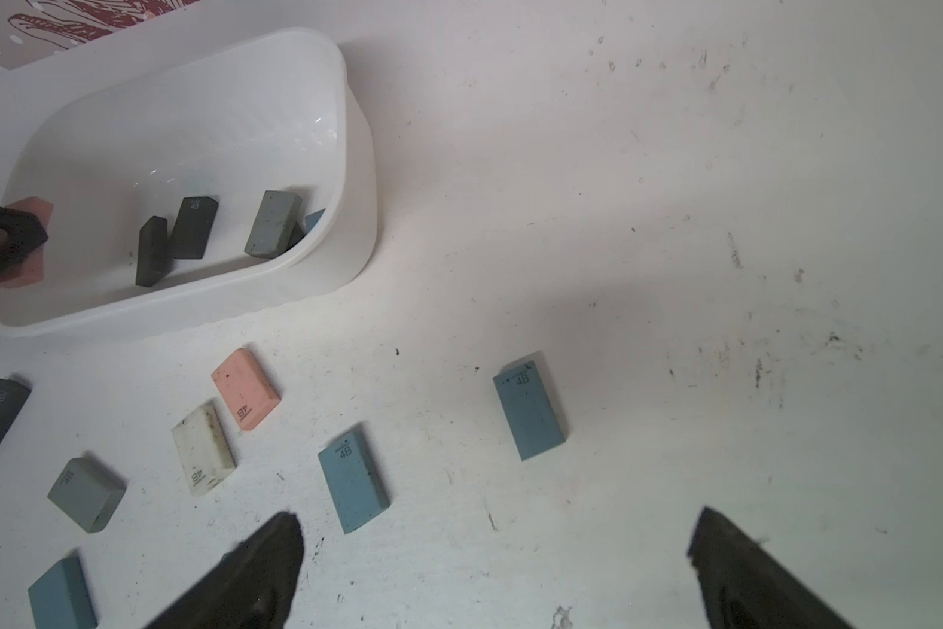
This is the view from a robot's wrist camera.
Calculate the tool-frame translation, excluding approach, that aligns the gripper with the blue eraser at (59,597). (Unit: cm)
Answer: 25.7 cm to the left, 16.2 cm down
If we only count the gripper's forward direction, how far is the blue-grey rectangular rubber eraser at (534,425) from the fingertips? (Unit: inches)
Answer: 4.0 in
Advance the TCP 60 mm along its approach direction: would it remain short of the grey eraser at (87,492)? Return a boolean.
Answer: true
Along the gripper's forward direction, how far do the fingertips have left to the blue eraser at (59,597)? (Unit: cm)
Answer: 7.5 cm
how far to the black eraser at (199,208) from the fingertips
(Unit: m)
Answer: 0.326 m
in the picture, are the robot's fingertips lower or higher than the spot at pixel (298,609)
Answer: higher
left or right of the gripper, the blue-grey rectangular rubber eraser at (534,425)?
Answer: right
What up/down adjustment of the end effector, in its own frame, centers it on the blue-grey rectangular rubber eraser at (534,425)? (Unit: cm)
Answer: 6.1 cm down
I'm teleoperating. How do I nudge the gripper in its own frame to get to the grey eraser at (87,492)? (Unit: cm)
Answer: 25.8 cm to the left, 12.5 cm down, 11.2 cm forward
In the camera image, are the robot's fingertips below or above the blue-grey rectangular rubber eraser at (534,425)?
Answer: below
